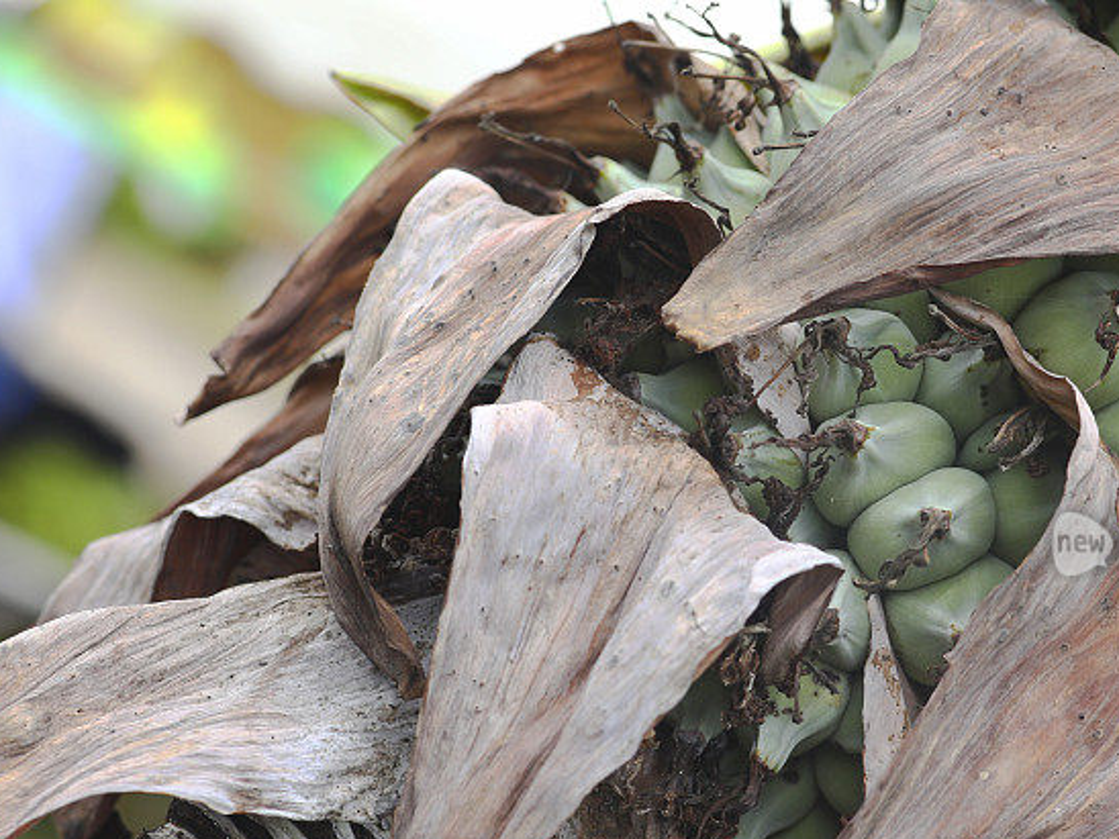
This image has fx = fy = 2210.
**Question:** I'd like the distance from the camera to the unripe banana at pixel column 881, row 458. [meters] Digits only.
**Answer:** 1.065

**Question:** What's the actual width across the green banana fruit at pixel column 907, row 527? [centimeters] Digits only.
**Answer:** 4.8

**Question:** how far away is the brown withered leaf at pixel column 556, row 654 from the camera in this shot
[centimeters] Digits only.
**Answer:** 96.1

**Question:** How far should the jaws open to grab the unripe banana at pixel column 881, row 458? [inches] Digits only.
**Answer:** 1.7

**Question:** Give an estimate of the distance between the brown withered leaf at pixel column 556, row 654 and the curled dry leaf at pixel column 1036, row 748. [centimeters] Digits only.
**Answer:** 21.9

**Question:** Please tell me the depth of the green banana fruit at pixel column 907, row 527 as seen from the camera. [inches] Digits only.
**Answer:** 41.5

